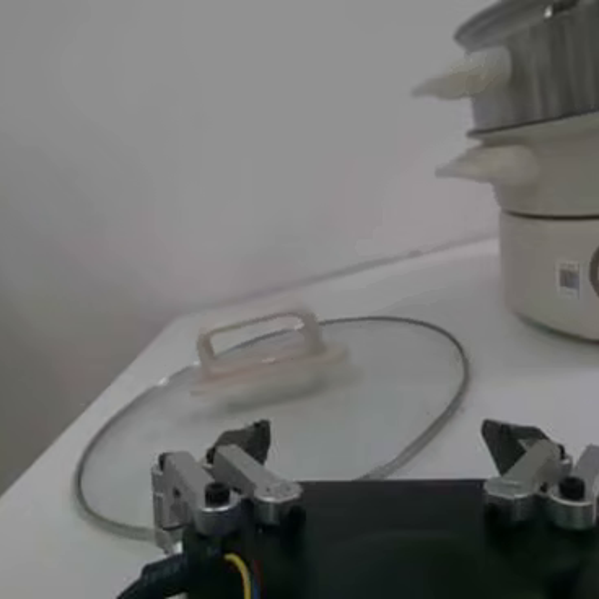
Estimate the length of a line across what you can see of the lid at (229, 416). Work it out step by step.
Real span ≈ 29.1 cm
Edge pixels: (89, 448), (465, 365)
Span in pixels = sqrt((465 - 89)^2 + (448 - 365)^2) = 385 px
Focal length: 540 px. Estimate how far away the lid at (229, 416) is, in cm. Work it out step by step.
Depth = focal length * real span / span in pixels = 540 * 29.1 / 385 = 40.8 cm
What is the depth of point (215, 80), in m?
0.668
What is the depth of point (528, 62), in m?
0.310
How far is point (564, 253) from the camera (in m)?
0.339
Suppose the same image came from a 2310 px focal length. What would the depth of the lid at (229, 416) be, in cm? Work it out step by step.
Depth = focal length * real span / span in pixels = 2310 * 29.1 / 385 = 174.6 cm
